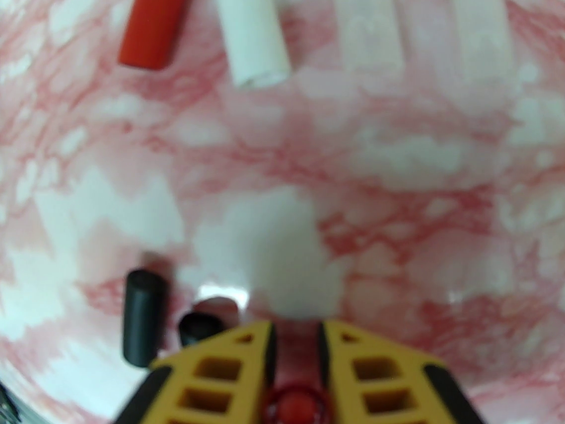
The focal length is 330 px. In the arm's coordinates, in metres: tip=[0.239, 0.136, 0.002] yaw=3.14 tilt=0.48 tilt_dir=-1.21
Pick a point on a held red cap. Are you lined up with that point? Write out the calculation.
Held red cap: pixel (297, 409)
Going straight down, the gripper lands at: (305, 339)
Error right in the picture ≈ 0.002 m
Error up in the picture ≈ -0.006 m
Picture right, in the arm's axes = (cos(yaw), sin(yaw)) = (cos(3.14), sin(3.14)) = (-1.000, 0.002)
Picture up, in the arm's axes = (-sin(yaw), cos(yaw)) = (-0.002, -1.000)
Move = error right × picture right + error up × picture up = 0.002 × (-1.000, 0.002) + (-0.006) × (-0.002, -1.000) = (-0.002, 0.006) m
Goal = tip + move = (0.239, 0.136) + (-0.002, 0.006) = (0.237, 0.142) m
Length of the move = √((-0.002)² + 0.006²) = 0.006 m
Lined up (within 0.02 m)? 0.006 < 0.02, so yes
